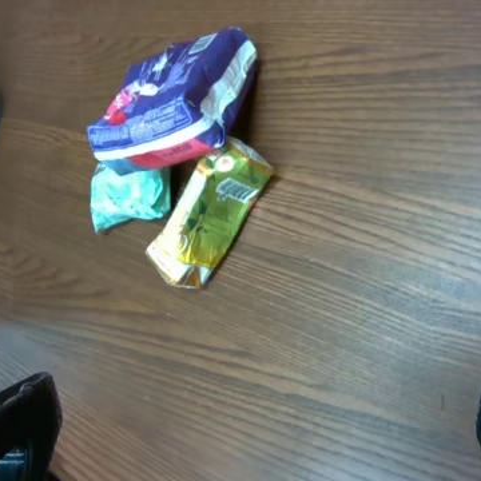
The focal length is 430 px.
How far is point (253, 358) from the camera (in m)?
0.380
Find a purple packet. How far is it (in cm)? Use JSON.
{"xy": [174, 99], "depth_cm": 32.6}
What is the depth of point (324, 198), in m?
0.374
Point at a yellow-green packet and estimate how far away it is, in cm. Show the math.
Location: (209, 213)
Endpoints: (168, 282), (249, 146)
Apparent span = √((249 − 168)² + (282 − 146)²) = 158 px
Real span ≈ 13.5 cm
Distance from the camera = focal length × real span ÷ apparent span = 430 × 13.5 ÷ 158 = 36.7 cm
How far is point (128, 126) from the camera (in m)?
0.346
